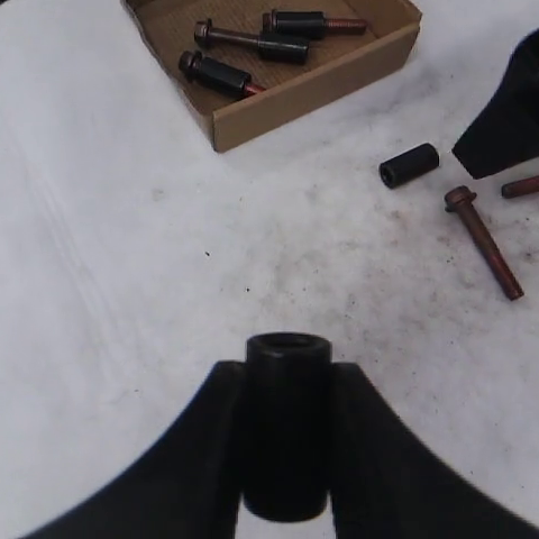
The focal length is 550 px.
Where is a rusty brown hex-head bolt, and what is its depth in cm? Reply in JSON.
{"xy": [482, 240], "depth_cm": 32.9}
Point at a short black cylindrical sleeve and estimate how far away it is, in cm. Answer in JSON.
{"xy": [289, 448], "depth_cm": 10.4}
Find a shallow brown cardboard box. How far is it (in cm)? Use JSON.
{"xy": [298, 99], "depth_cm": 35.4}
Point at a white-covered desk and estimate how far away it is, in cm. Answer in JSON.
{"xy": [85, 293], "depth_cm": 32.1}
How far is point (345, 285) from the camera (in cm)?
32.6
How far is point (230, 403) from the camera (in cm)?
9.5
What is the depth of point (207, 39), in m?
0.387
